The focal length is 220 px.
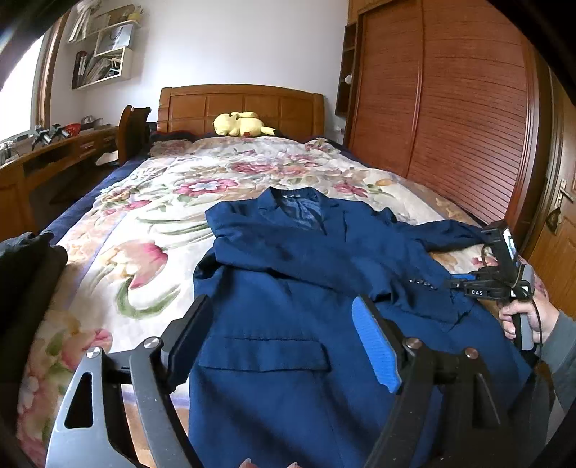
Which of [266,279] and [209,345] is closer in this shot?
[209,345]

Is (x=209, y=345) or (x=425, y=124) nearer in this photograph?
(x=209, y=345)

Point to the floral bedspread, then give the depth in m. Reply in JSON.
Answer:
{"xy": [151, 223], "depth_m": 0.431}

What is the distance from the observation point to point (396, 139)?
3.604 feet

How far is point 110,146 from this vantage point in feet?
3.905

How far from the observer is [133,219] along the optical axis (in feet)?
1.451

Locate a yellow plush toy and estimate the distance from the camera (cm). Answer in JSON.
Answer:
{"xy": [241, 124], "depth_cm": 145.8}

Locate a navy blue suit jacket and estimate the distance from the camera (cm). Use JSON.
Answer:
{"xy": [288, 274], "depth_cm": 30.9}

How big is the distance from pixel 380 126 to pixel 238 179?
1.086 meters

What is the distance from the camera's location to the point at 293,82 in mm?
1590

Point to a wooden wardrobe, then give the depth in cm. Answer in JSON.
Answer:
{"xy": [449, 108], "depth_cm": 66.6}

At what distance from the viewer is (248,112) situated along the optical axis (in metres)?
1.492

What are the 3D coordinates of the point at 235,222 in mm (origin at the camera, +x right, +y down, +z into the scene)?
(-86, -38, 412)

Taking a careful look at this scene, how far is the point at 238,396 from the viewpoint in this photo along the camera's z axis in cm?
14.6

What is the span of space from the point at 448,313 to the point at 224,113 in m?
1.851

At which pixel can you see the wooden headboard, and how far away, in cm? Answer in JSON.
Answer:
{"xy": [241, 104], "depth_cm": 154.1}

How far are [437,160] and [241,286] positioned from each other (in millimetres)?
1077

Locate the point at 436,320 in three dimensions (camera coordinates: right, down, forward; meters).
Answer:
(0.220, 0.110, 0.244)

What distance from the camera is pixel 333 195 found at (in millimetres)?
687

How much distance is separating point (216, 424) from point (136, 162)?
115.0 cm

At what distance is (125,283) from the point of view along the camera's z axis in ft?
0.890

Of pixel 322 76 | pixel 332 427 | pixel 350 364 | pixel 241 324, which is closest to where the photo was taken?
pixel 332 427
